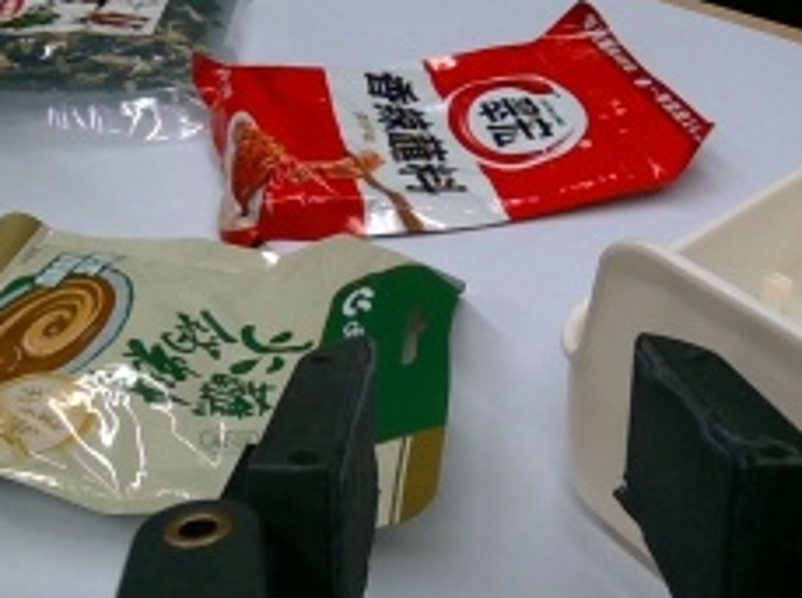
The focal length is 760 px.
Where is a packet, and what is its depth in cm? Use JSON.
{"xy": [485, 138], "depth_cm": 35.3}
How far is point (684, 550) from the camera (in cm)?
8.3
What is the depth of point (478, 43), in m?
0.448
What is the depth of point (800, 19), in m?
1.943
